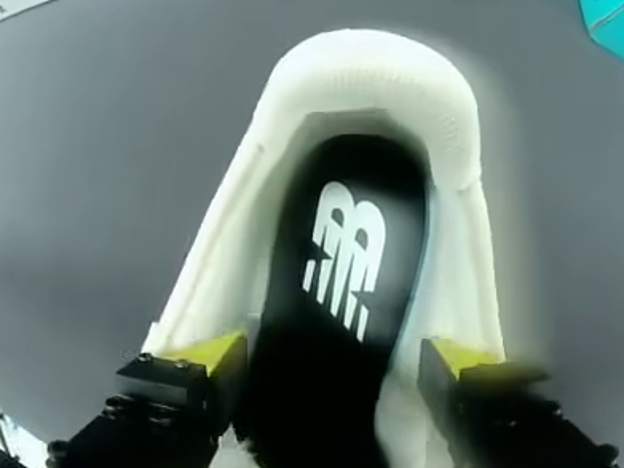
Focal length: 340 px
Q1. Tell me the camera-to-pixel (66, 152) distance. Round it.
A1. roughly 0.18 meters

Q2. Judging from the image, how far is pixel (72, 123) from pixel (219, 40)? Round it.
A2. roughly 0.11 meters

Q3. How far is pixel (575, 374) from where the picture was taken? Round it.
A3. roughly 0.16 meters

